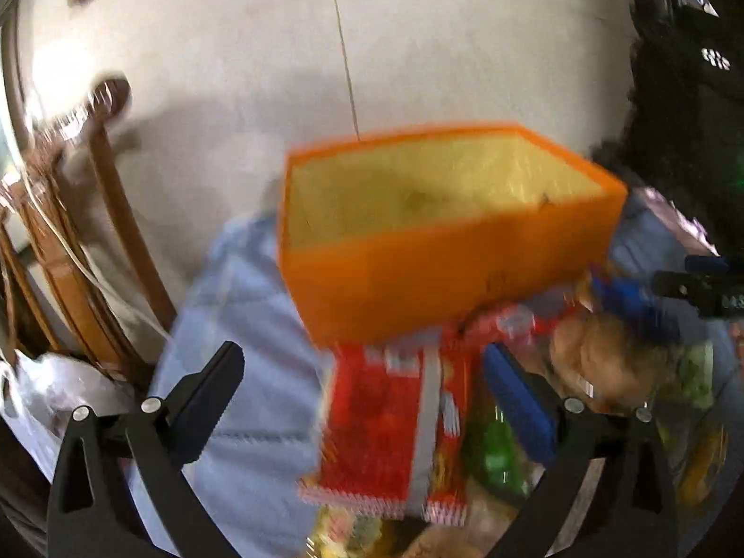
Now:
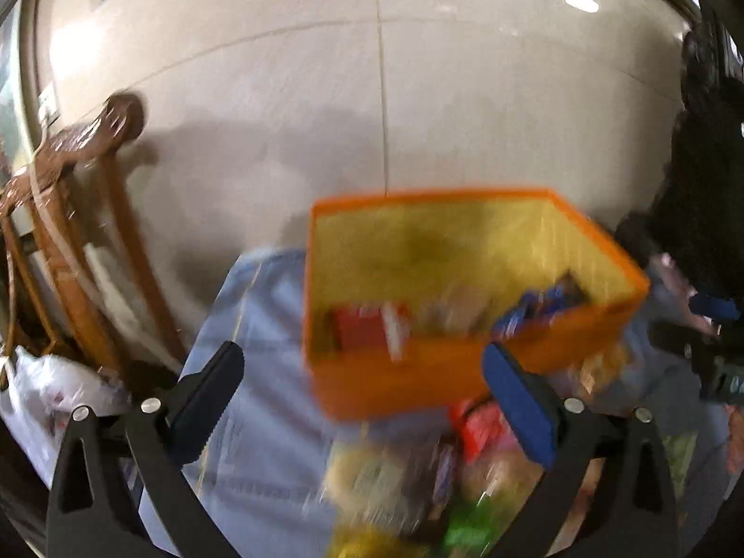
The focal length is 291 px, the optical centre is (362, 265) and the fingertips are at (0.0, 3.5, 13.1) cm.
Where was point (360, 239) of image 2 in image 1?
[337, 185]
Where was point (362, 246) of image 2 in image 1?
[340, 192]
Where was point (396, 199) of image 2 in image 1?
[368, 142]
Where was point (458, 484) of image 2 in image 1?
[465, 407]
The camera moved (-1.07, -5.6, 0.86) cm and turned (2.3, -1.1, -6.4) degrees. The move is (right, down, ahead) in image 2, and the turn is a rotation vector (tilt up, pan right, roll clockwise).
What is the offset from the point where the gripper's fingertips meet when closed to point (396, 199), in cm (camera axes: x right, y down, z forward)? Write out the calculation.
Match in image 1: (368, 142)
Lens distortion: too large to triangulate
Depth by eye ≈ 32.4 cm
Right of the camera ≈ 3.9 cm
Down from the camera ≈ -7.5 cm
Offset = (right, down, depth) - fingertips = (3.9, -7.5, 32.4) - (0.0, 3.5, 13.1) = (3.9, -11.0, 19.3) cm
Between the fingers? no
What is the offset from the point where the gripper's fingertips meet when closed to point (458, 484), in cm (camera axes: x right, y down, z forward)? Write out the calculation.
Match in image 1: (465, 407)
Lens distortion: too large to triangulate
Depth by eye ≈ 16.7 cm
Right of the camera ≈ 7.4 cm
Down from the camera ≈ 16.9 cm
Offset = (right, down, depth) - fingertips = (7.4, 16.9, 16.7) - (0.0, 3.5, 13.1) = (7.4, 13.4, 3.6) cm
Between the fingers? no
